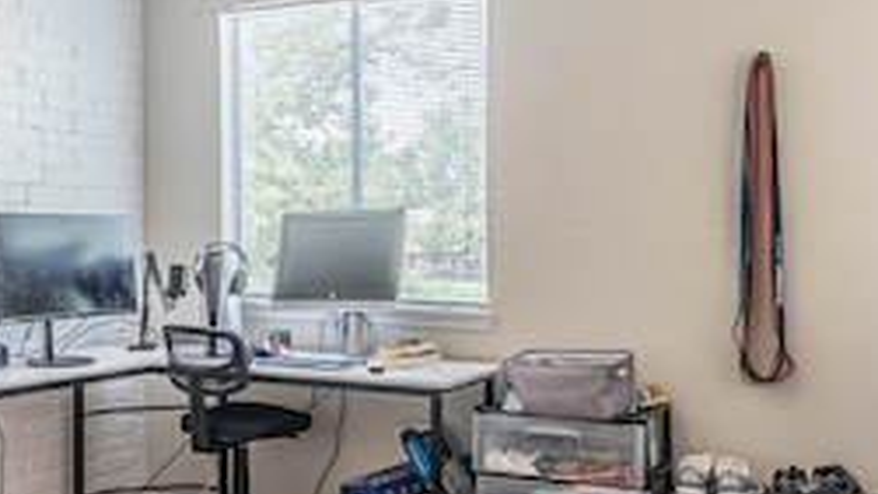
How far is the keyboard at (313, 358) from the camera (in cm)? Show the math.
Endpoints: (252, 356), (357, 363)
Real size ≈ 37.1 cm
Size in pixels = √((357 - 252)² + (363 - 356)²) = 105 px
Focal length ≈ 1120 px
Distance from the camera = focal length · real size / size in pixels = 1120 · 37.1 / 105 = 395.7 cm
